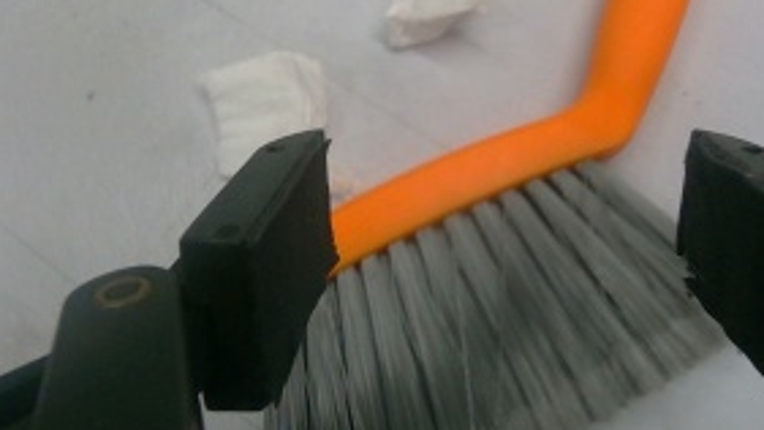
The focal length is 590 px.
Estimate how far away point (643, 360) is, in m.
0.15
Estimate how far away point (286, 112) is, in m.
0.18
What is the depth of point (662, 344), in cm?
14.9
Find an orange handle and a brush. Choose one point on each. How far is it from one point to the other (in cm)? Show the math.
Orange handle: at (512, 159), depth ≈ 16.4 cm
Brush: at (507, 314), depth ≈ 15.2 cm
Gap across the image ≈ 4.0 cm
Depth gap = 16.4 − 15.2 = 1.2 cm
Distance = √(gap across the image² + depth gap²) = √(4.0² + 1.2²) = 4.2 cm
